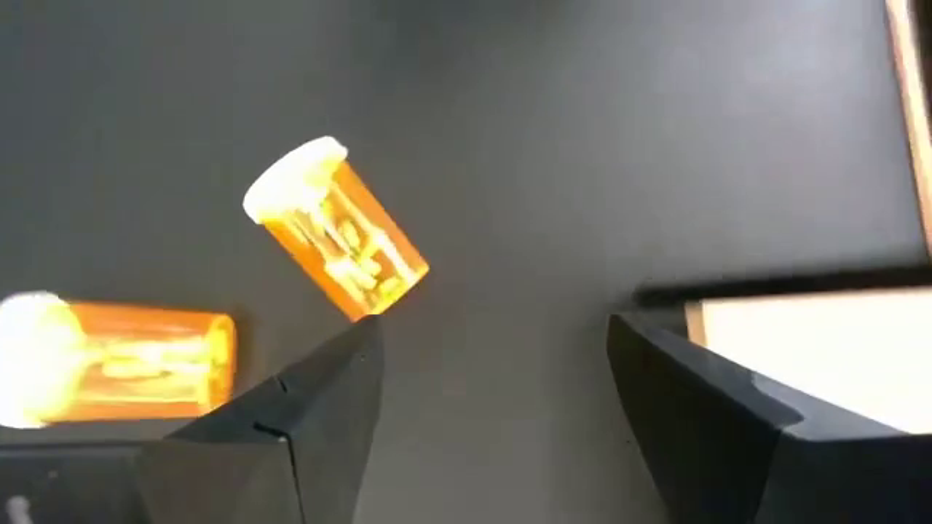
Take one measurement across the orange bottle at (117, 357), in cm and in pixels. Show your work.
Actual span ≈ 4.1 cm
Opposite edges: (117, 304), (117, 418)
Span in the image = 418 − 304 = 114 px
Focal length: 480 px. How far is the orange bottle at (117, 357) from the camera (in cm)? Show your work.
Depth = focal length × actual span ÷ span in the image = 480 × 4.1 ÷ 114 = 17.3 cm
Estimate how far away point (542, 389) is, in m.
0.225
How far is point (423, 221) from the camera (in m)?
0.225
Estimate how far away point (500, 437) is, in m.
0.220
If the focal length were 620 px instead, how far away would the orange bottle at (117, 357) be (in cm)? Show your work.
Depth = focal length × actual span ÷ span in the image = 620 × 4.1 ÷ 114 = 22.3 cm
